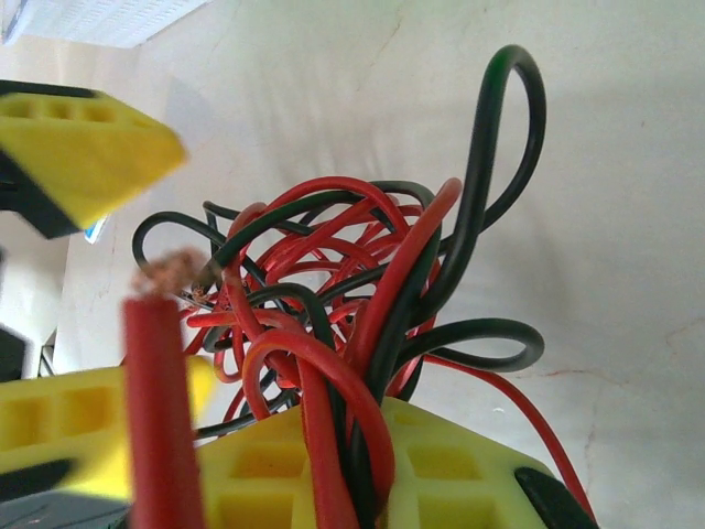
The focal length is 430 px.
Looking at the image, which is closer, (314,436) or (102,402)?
(314,436)

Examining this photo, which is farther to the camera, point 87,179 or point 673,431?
point 87,179

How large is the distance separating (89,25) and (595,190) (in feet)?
1.318

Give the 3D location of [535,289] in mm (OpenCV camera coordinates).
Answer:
(59, 8, 136)

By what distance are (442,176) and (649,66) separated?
0.070 metres

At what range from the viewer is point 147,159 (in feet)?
0.555

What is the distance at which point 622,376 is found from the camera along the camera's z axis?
0.117 metres

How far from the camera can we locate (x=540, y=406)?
132mm

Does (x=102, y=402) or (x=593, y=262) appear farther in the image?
(x=593, y=262)

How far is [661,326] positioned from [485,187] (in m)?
0.079

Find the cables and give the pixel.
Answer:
[331, 276]

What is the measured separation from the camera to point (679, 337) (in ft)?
0.358

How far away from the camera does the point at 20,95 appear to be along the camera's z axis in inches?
5.99

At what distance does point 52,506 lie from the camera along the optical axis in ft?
0.310

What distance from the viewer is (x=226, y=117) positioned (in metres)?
0.295

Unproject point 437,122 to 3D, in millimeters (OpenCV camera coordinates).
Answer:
(34, -55, 169)

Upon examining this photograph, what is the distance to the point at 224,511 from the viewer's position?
60 mm
